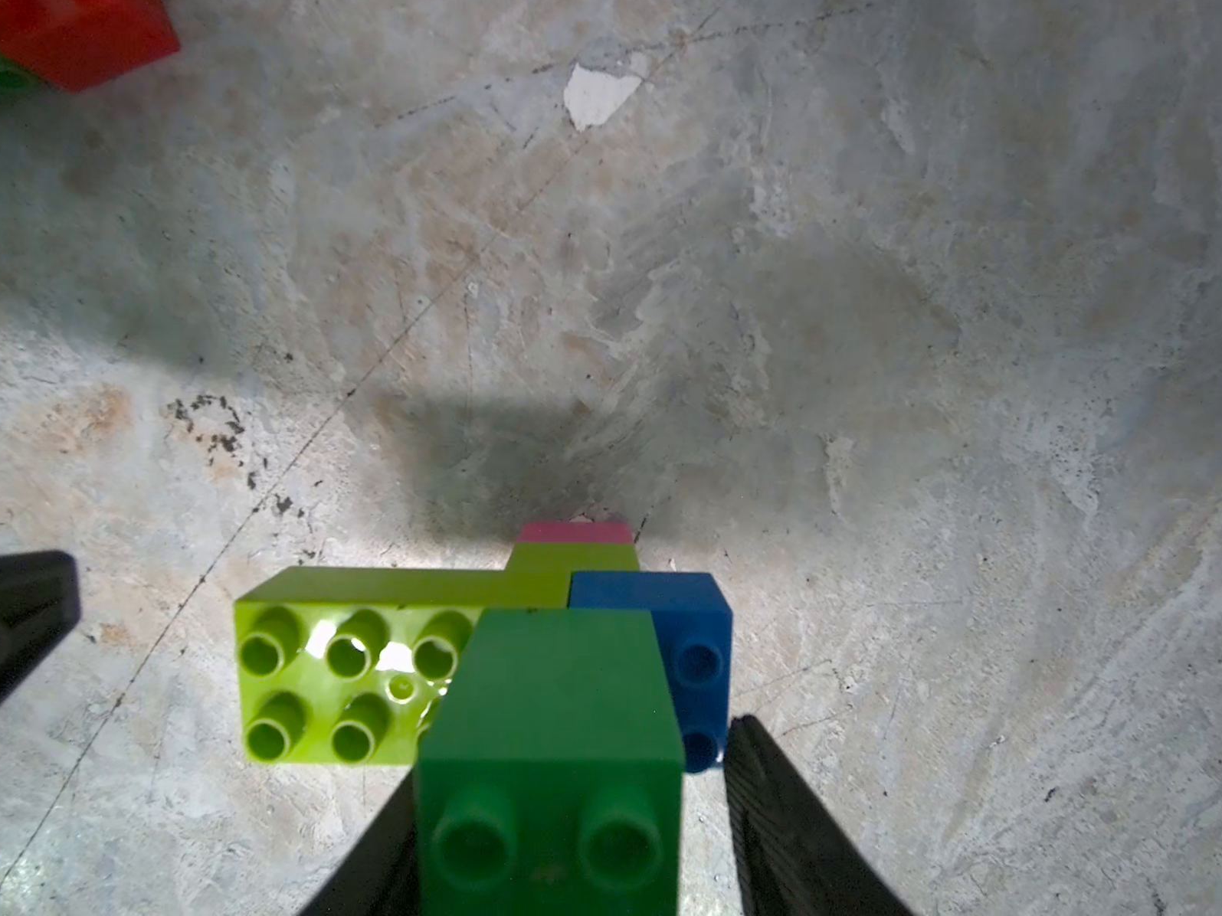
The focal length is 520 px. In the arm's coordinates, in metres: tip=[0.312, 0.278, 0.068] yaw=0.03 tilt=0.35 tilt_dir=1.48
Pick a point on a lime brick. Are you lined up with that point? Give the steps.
Lime brick: pixel (353, 672)
Where the gripper would land: (585, 603)
Gap right in the picture ≈ -0.047 m
Gap up in the picture ≈ 0.009 m, ignoring height (the point only appears below the landing spot because of the viewpoint)
Picture right, in the arm's axes = (cos(yaw), sin(yaw)) = (cos(0.03), sin(0.03)) = (1.000, 0.030)
Picture up, in the arm's axes = (-sin(yaw), cos(yaw)) = (-0.030, 1.000)
Move = gap right · picture right + gap up · picture up = -0.047 · (1.000, 0.030) + 0.009 · (-0.030, 1.000) = (-0.047, 0.008) m
Target = tip + move = (0.312, 0.278) + (-0.047, 0.008) = (0.265, 0.286) m
Length of the move = √((-0.047)² + 0.008²) = 0.048 m
Lined up (within 0.02 m)? 0.048 ≥ 0.02, so no
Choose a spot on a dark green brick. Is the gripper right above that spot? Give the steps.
Dark green brick: pixel (550, 752)
Where the gripper would land: (585, 603)
Gap right in the picture ≈ -0.007 m
Gap up in the picture ≈ 0.022 m, ignoring height (the point only appears below the landing spot because of the viewpoint)
Picture right, in the arm's axes = (cos(yaw), sin(yaw)) = (cos(0.03), sin(0.03)) = (1.000, 0.030)
Picture up, in the arm's axes = (-sin(yaw), cos(yaw)) = (-0.030, 1.000)
Move = gap right · picture right + gap up · picture up = -0.007 · (1.000, 0.030) + 0.022 · (-0.030, 1.000) = (-0.008, 0.022) m
Target = tip + move = (0.312, 0.278) + (-0.008, 0.022) = (0.304, 0.300) m
Length of the move = √((-0.008)² + 0.022²) = 0.023 m
Lined up (within 0.02 m)? 0.023 ≥ 0.02, so no
